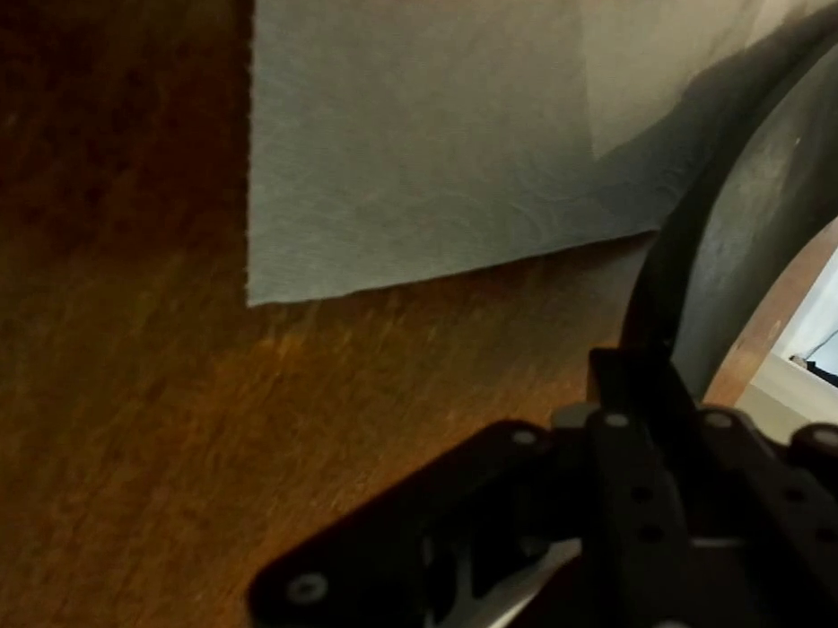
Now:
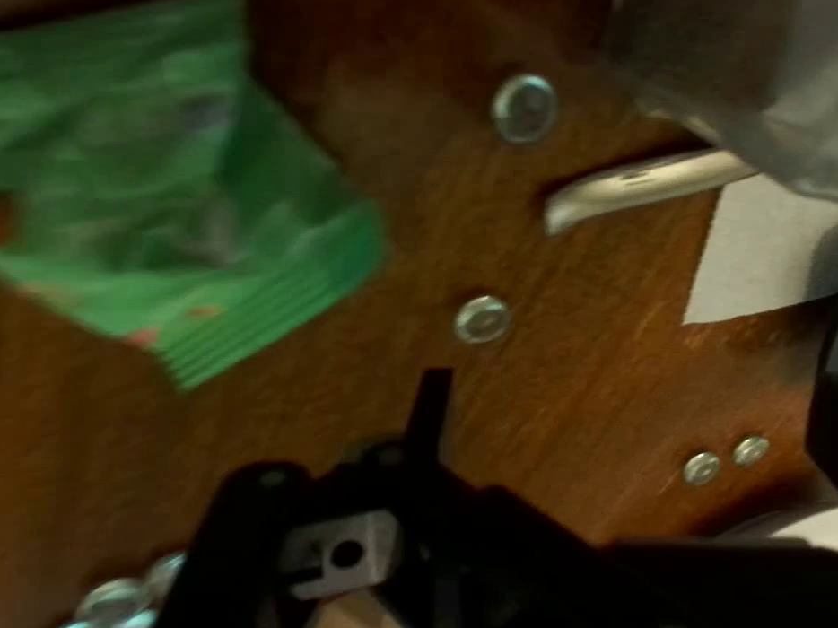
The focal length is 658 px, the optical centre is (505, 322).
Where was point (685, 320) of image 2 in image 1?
[252, 294]
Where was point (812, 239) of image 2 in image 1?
[468, 151]
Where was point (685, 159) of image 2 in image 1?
out of view
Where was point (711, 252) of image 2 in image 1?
[266, 142]
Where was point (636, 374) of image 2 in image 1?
[167, 409]
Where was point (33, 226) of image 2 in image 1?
out of view
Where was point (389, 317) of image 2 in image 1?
out of view
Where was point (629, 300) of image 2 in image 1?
[83, 240]
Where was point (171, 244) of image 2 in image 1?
out of view
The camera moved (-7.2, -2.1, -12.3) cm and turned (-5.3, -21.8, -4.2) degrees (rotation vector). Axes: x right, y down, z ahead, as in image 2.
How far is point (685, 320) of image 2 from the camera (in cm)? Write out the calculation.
In image 1: (252, 294)
Lens distortion: small
Without the rotation = (252, 294) rotated by (5.3, 21.8, 4.2) degrees = (517, 227)
Disparity in x = 517 − 685 = -168 px
Pixels from centre = 517 − 505 = 12 px
Depth = (focal length × move right − pixels from centre × move ahead) / disparity = (658 × (-7.2) − 12 × (-12.3)) / (-168) = (-4737.6 − (-147.6)) / (-168) = -4590 / (-168) = 27.3 cm
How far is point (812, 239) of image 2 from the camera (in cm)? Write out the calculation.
In image 1: (468, 151)
Lens distortion: small
Without the rotation = (468, 151) rotated by (5.3, 21.8, 4.2) degrees = (746, 79)
Disparity in y = 79 − 239 = -160 px
Pixels from centre = 79 − 322 = -243 px
Depth = (focal length × move down − pixels from centre × move ahead) / disparity = (658 × (-2.1) − (-243) × (-12.3)) / (-160) = (-1381.8 − 2988.9) / (-160) = -4370.7 / (-160) = 27.3 cm
